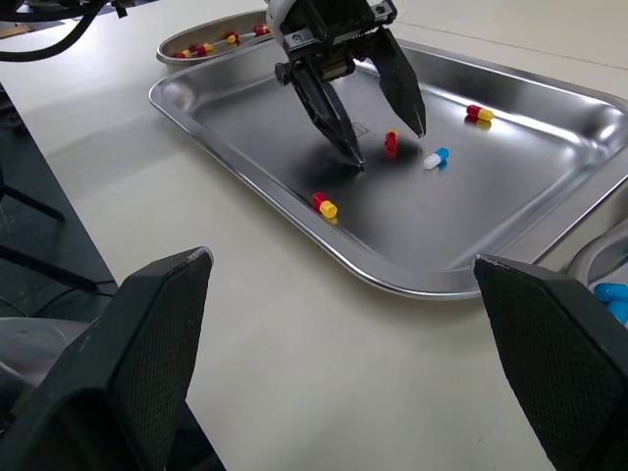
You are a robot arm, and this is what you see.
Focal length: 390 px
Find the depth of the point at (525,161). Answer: 22.9 centimeters
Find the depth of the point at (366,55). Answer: 25.9 centimeters
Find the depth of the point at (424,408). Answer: 13.5 centimeters
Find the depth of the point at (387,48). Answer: 24.6 centimeters
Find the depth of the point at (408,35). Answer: 41.3 centimeters
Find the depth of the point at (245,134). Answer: 28.9 centimeters
